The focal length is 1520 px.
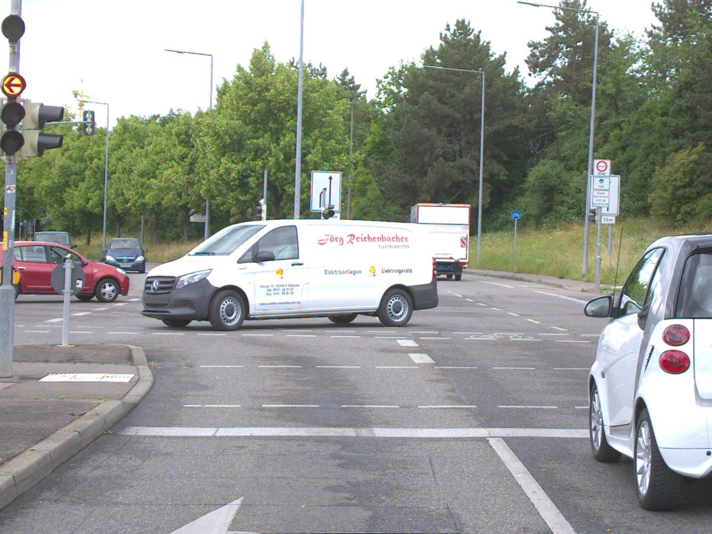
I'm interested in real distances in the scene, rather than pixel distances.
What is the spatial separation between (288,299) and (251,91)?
4617cm

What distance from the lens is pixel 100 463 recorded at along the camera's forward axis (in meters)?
10.2

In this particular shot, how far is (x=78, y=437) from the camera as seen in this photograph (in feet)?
34.4

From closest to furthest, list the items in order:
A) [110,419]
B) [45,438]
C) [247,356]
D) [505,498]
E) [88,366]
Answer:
1. [505,498]
2. [45,438]
3. [110,419]
4. [88,366]
5. [247,356]

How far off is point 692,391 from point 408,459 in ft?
9.41

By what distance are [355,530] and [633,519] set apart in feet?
5.03

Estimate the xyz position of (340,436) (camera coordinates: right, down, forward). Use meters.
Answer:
(-0.12, 1.29, 11.72)

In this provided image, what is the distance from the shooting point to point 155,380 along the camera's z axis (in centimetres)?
1591

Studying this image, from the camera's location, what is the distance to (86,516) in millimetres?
8210

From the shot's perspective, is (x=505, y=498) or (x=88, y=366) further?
(x=88, y=366)

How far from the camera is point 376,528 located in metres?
8.06

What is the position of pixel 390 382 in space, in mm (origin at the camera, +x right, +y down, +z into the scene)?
(362, 1211, 16191)

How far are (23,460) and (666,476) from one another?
3878mm

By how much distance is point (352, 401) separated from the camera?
557 inches

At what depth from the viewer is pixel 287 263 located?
1003 inches

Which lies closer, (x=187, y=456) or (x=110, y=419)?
(x=187, y=456)

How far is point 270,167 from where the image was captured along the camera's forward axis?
6843 centimetres

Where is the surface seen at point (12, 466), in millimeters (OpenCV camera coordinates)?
(-2037, 1175, 9042)

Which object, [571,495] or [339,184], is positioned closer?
[571,495]

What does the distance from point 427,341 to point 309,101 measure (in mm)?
47649

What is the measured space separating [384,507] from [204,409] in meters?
5.12

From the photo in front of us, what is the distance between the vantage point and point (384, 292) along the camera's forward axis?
2656 cm

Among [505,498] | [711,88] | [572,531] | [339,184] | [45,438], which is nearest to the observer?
[572,531]
